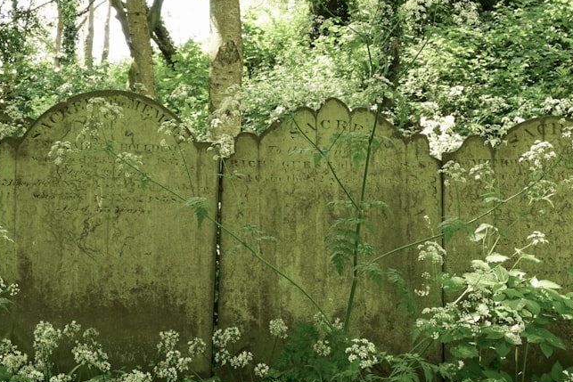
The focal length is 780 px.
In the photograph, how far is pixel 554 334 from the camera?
4567 mm

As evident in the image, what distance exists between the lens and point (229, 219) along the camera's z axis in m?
4.62

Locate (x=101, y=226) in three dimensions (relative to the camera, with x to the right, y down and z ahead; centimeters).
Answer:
(-109, 21, 462)

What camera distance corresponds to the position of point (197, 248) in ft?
15.1

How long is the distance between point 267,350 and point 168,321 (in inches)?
23.6

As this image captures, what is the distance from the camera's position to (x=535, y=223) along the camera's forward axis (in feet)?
15.3

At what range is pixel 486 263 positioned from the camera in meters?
4.21

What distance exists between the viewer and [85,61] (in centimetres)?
2236

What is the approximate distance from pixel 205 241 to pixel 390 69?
354 inches

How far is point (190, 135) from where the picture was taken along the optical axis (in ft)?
15.1

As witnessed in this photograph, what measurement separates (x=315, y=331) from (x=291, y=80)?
21.6 ft

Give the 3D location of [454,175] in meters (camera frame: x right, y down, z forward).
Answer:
(0.88, -0.08, 4.04)

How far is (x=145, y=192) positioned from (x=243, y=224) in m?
0.61

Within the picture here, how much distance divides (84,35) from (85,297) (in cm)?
3291

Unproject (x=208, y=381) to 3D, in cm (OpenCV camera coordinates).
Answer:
(-41, 101, 410)

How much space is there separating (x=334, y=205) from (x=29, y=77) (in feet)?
41.4

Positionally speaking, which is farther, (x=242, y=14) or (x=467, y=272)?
(x=242, y=14)

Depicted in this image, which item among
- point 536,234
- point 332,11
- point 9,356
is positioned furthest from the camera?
point 332,11

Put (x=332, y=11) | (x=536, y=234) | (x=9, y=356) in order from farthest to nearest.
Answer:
1. (x=332, y=11)
2. (x=536, y=234)
3. (x=9, y=356)

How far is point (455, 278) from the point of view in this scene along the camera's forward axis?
4209mm

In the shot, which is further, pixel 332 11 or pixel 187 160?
pixel 332 11

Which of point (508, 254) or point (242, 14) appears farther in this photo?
point (242, 14)

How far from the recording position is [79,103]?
465 cm
